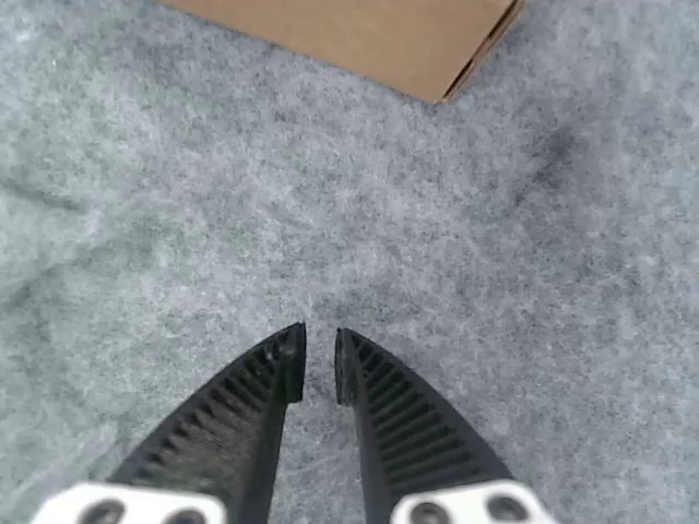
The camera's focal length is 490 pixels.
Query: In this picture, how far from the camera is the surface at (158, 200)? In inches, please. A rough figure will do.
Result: 5 inches
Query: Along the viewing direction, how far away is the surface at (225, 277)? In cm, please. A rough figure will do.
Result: 14 centimetres
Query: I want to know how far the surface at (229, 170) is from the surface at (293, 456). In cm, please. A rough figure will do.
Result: 8 centimetres
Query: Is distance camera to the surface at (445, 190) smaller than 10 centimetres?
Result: No
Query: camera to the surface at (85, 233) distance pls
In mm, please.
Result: 135 millimetres
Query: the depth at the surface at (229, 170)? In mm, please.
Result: 142 millimetres
